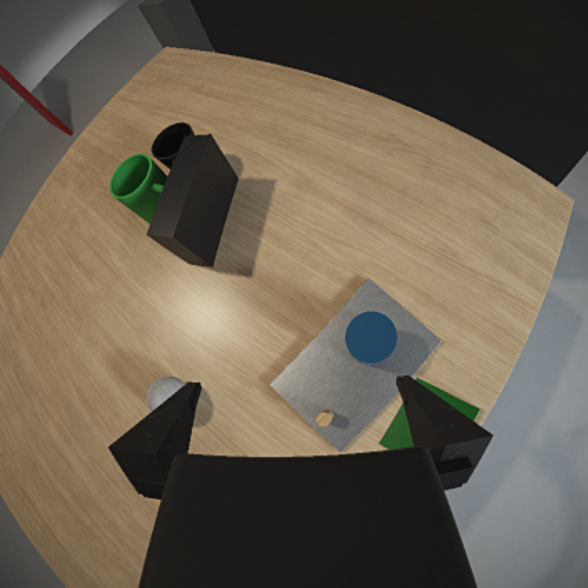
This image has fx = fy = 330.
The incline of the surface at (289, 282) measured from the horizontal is 0 deg.
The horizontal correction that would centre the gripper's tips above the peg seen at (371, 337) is 5.4 cm.
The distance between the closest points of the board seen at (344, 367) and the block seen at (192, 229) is 16.4 cm.
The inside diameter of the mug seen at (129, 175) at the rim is 6.7 cm.
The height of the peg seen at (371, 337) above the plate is 6.7 cm.
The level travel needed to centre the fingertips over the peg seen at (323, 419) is 4.4 cm.
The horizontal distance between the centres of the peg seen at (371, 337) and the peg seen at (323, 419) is 9.4 cm.
